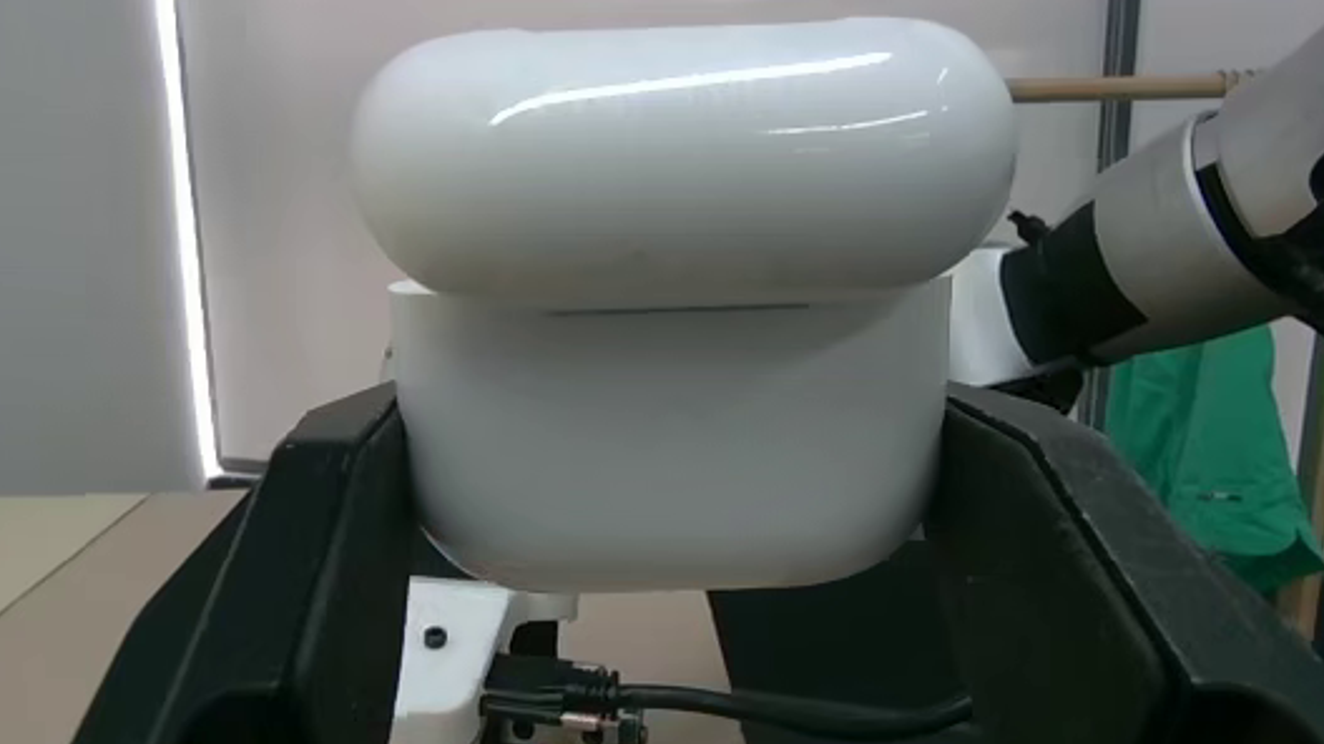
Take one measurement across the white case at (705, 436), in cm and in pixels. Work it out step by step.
Physical size ≈ 4.8 cm
Endpoints: (408, 439), (938, 434)
Size in pixels = √((938 - 408)² + (439 - 434)²) = 530 px
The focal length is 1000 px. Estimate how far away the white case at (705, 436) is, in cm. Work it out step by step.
Depth = focal length · physical size / size in pixels = 1000 · 4.8 / 530 = 9.1 cm
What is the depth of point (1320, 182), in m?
0.25
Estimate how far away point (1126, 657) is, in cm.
6.1
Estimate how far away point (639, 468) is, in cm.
8.8
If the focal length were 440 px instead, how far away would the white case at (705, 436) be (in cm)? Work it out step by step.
Depth = focal length · physical size / size in pixels = 440 · 4.8 / 530 = 4.0 cm
